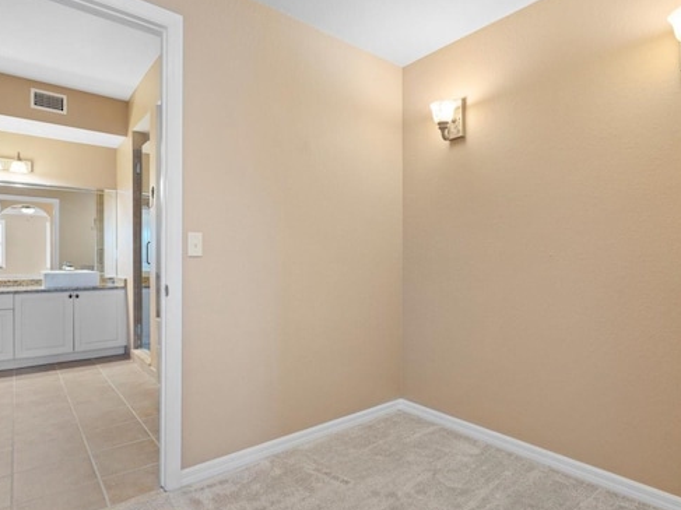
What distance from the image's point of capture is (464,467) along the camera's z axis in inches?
85.1

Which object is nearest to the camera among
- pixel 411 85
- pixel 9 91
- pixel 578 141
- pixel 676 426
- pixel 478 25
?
pixel 676 426

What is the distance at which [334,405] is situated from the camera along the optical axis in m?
2.62

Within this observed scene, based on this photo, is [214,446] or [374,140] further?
[374,140]

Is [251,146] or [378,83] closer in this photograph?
[251,146]

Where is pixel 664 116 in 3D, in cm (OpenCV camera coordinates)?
(148, -63, 190)

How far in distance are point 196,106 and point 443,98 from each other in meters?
1.66

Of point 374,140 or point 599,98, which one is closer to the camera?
point 599,98

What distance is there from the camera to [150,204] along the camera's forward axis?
13.6 ft

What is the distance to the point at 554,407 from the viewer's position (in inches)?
87.1

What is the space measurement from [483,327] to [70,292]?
414cm

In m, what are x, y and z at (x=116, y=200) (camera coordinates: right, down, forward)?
(-2.71, -0.66, 4.72)

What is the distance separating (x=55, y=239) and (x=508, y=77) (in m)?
4.87

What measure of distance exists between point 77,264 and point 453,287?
4.39 metres

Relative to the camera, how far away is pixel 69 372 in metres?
3.84

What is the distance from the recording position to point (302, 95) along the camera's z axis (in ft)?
8.17

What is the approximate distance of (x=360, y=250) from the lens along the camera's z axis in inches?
110

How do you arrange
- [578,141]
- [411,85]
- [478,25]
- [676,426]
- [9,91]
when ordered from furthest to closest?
[9,91], [411,85], [478,25], [578,141], [676,426]

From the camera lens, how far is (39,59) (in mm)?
3404

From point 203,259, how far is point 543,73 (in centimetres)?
213

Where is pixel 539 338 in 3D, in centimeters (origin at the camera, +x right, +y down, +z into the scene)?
(112, 48, 229)

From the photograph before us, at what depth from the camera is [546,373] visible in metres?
2.25

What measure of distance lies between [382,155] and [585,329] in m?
1.70
